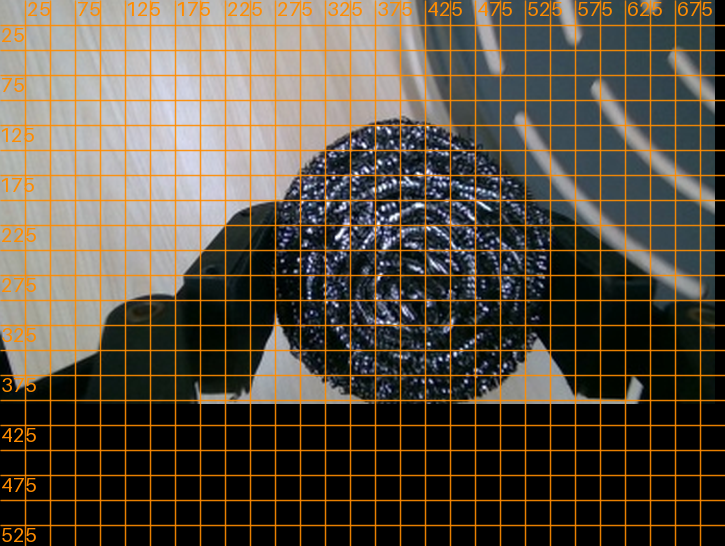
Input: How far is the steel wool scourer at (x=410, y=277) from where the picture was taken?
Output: 7.3 centimeters.
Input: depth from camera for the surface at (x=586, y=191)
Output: 19.0 centimeters.
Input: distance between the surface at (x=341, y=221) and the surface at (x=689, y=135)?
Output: 20.0 centimeters.
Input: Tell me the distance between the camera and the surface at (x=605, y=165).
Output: 19.0 centimeters.
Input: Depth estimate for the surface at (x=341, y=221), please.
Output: 7.4 centimeters.
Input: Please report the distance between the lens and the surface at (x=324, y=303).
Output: 7.5 centimeters.
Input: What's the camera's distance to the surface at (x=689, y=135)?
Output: 19.0 centimeters.
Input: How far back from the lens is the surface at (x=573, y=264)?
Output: 7.5 centimeters.
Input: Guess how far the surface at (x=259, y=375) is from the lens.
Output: 18.8 centimeters.
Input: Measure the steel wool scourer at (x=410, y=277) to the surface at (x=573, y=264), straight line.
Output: 3.0 centimeters.
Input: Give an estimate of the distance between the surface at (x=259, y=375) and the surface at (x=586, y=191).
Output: 17.5 centimeters.
